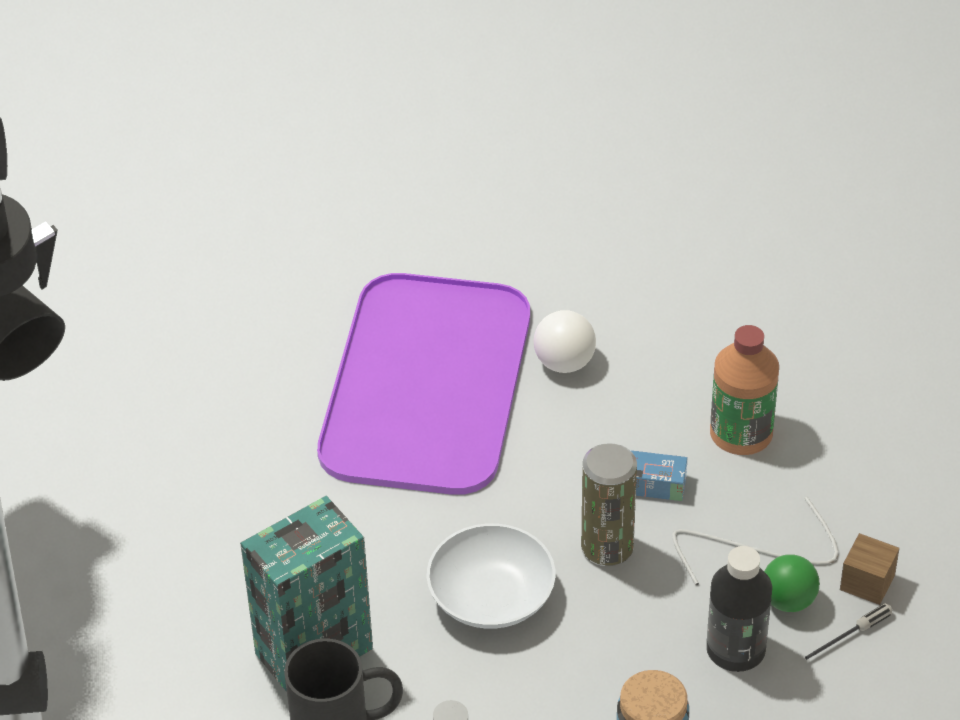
the ball located at (564, 341) camera distance: 2.72 meters
the mug located at (333, 683)–the bottle located at (739, 612) distance: 0.39 meters
the tray located at (425, 384) depth: 2.75 meters
less depth (the surface at (855, 561) vs the surface at (132, 86)): The surface at (855, 561)
the surface at (170, 29) vs the surface at (538, 401) farther: The surface at (170, 29)
